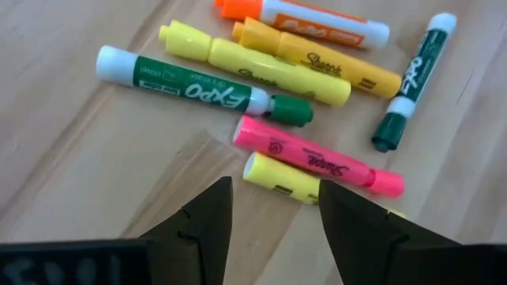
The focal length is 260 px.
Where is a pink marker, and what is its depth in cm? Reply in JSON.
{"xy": [318, 161], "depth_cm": 16.2}
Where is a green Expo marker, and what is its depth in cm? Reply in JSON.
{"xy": [190, 83], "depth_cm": 14.3}
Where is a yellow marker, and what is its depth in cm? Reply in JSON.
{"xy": [279, 177], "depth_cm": 15.5}
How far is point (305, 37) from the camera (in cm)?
17.9
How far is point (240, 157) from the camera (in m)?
0.164
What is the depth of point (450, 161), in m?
0.210
